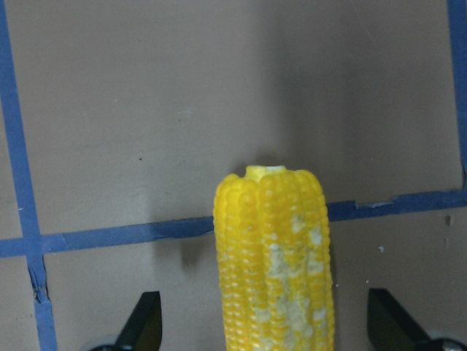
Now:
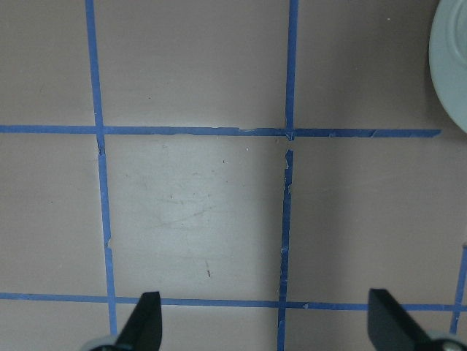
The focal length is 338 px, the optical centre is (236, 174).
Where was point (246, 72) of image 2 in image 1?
[359, 71]
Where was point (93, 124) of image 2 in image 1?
[19, 235]
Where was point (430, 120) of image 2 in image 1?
out of view
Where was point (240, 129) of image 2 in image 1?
[359, 205]
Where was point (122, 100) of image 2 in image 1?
[80, 172]
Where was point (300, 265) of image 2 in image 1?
out of view
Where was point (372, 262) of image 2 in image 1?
out of view
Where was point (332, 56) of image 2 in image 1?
out of view
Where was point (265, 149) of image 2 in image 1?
[424, 244]
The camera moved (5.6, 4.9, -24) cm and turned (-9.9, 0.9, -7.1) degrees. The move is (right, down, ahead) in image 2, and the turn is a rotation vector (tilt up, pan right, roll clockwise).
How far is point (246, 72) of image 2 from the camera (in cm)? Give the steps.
Same point in image 1: (359, 71)
Lens distortion: small
Corrected for the turn = (359, 71) rotated by (9.9, -0.9, 7.1) degrees = (377, 21)
Parallax in x = 377 − 246 = 131 px
Pixels from centre = 377 − 236 = 141 px
Depth = (focal length × move right − pixels from centre × move ahead) / parallax = (338 × 5.6 − 141 × (-24)) / 131 = (1892.8 − (-3384)) / 131 = 5276.8 / 131 = 40.3 cm
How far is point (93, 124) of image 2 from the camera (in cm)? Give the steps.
Same point in image 1: (19, 235)
Lens distortion: small
Corrected for the turn = (19, 235) rotated by (9.9, -0.9, 7.1) degrees = (11, 149)
Parallax in x = 11 − 93 = -82 px
Pixels from centre = 11 − 236 = -225 px
Depth = (focal length × move right − pixels from centre × move ahead) / parallax = (338 × 5.6 − (-225) × (-24)) / (-82) = (1892.8 − 5400) / (-82) = -3507.2 / (-82) = 42.8 cm
